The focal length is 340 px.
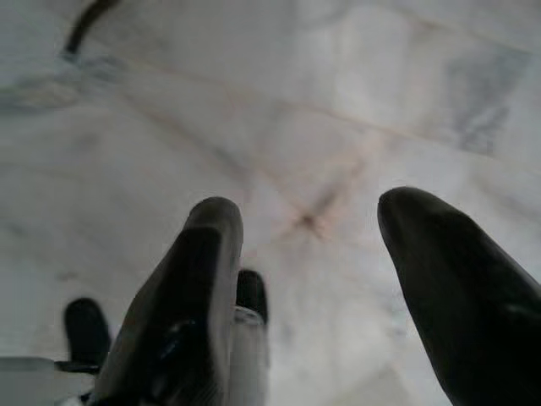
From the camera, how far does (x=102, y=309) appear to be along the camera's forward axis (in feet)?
1.959

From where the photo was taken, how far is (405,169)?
0.640 metres

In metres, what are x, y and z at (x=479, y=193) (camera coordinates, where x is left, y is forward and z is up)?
(-0.397, 0.651, 0.012)

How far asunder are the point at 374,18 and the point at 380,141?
1.034 feet

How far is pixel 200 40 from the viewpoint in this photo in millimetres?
768

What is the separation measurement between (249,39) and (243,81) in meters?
0.115

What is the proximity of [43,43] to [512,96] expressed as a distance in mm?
1033

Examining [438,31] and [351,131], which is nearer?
[351,131]

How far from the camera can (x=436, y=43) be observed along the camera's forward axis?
0.757m

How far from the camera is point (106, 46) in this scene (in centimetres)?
75.3

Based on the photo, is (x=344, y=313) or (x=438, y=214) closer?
(x=438, y=214)

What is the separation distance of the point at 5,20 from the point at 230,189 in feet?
2.164

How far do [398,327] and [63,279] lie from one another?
0.600 meters

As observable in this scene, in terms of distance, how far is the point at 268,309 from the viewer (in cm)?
59.0

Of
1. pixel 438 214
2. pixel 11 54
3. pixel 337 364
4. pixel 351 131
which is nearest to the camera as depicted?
pixel 438 214

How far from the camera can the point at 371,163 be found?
63.5cm

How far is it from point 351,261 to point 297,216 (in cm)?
12.3

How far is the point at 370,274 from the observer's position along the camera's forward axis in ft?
1.968

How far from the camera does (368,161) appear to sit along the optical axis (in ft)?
2.084

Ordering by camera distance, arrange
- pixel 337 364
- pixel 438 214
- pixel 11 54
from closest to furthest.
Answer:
1. pixel 438 214
2. pixel 337 364
3. pixel 11 54

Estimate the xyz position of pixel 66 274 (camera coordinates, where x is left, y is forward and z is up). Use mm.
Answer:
(373, 612, -135)

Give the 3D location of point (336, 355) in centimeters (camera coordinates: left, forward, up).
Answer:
(-10.9, 58.3, -26.8)

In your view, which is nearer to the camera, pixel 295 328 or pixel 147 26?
pixel 295 328
